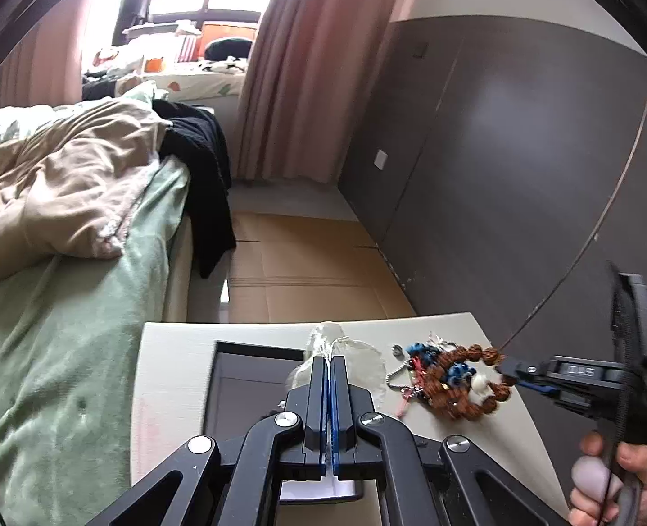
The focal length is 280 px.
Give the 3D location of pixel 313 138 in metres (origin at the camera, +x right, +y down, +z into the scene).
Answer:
(-0.060, -0.722, 1.492)

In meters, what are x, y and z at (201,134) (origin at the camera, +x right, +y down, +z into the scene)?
(-0.389, -0.424, 0.767)

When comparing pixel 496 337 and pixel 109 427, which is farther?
pixel 496 337

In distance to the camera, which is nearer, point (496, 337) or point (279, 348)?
point (279, 348)

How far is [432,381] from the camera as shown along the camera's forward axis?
0.804 feet

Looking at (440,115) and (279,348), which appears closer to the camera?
(279,348)

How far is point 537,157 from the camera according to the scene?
1.759ft

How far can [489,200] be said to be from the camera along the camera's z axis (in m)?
0.712

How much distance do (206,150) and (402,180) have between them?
80.9cm

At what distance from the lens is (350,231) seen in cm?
139.4

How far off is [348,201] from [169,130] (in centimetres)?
119.9

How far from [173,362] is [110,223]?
232 mm

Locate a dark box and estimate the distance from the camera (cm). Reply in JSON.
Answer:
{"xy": [252, 386], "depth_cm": 18.8}

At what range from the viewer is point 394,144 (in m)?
1.195

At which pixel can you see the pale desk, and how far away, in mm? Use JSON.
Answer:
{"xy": [167, 386], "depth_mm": 200}

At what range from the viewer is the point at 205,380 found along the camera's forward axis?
218 mm

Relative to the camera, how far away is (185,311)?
0.620m

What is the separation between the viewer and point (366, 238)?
137.6 cm

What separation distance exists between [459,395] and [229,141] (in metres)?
1.543

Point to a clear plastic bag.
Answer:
[360,361]
